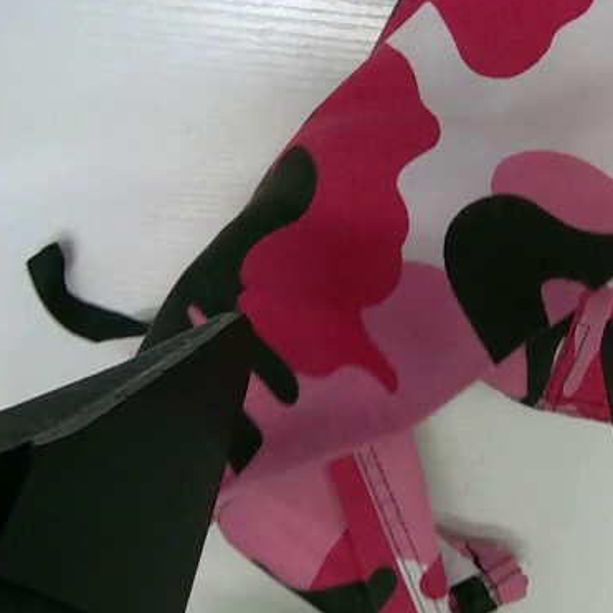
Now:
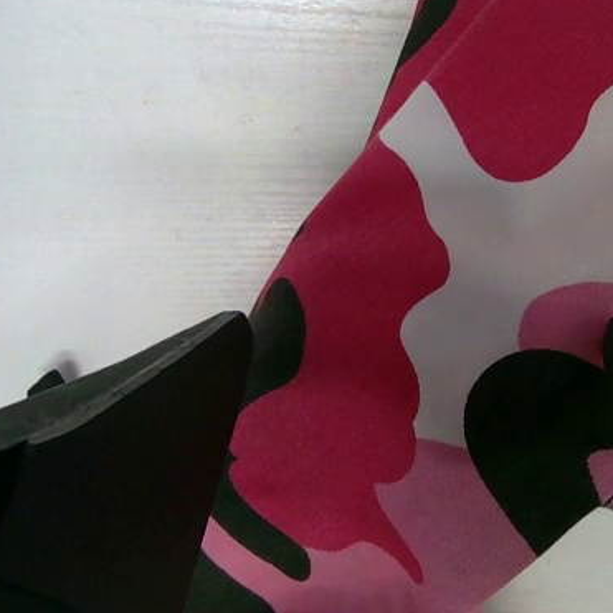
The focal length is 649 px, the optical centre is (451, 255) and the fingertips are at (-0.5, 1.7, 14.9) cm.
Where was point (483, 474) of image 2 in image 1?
[456, 290]
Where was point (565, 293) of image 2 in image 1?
[529, 156]
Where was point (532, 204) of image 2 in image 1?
[507, 94]
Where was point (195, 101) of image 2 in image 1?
[223, 12]
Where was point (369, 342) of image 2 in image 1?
[369, 187]
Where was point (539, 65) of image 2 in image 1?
out of view
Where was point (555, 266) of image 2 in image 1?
[522, 138]
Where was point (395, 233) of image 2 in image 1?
[396, 110]
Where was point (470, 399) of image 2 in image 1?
[449, 230]
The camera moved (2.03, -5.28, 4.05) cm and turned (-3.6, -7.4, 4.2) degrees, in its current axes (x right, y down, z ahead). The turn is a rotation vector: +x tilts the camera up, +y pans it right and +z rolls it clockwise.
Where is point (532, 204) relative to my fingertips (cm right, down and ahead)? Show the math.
Match in image 1: (507, 94)
Lens distortion: small
Corrected for the turn = (507, 94) rotated by (3.6, 7.4, -4.2) degrees = (581, 39)
Shift in y = 39 - 204 = -165 px
Pixels from centre = 39 - 255 = -216 px
Depth = (focal length × move down - pixels from centre × move ahead) / shift = (649 × (-5.28) - (-216) × 4.05) / (-165) = (-3426.72 - (-874.8)) / (-165) = -2551.92 / (-165) = 15.5 cm
Right of the camera = (x - centre x) × depth / focal length = (532 - 451) × 15.5 / 649 = 1.9 cm
Down from the camera = (y - centre y) × depth / focal length = (204 - 255) × 15.5 / 649 = -1.2 cm
Offset = (right, down, depth) - fingertips = (1.9, -1.2, 15.5) - (-0.5, 1.7, 14.9) = (2.4, -2.9, 0.6) cm
Is that point where the fingertips would close? no
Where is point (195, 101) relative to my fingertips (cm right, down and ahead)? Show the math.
Match in image 1: (223, 12)
Lens distortion: small
Corrected for the turn = (223, 12) rotated by (3.6, 7.4, -4.2) degrees = (291, -11)
Shift in y = -11 - 101 = -112 px
Pixels from centre = -11 - 255 = -266 px
Depth = (focal length × move down - pixels from centre × move ahead) / shift = (649 × (-5.28) - (-266) × 4.05) / (-112) = (-3426.72 - (-1077.3)) / (-112) = -2349.42 / (-112) = 21.0 cm
Right of the camera = (x - centre x) × depth / focal length = (195 - 451) × 21.0 / 649 = -8.3 cm
Down from the camera = (y - centre y) × depth / focal length = (101 - 255) × 21.0 / 649 = -5.0 cm
Offset = (right, down, depth) - fingertips = (-8.3, -5.0, 21.0) - (-0.5, 1.7, 14.9) = (-7.8, -6.7, 6.1) cm
Is that point where the fingertips would close? no
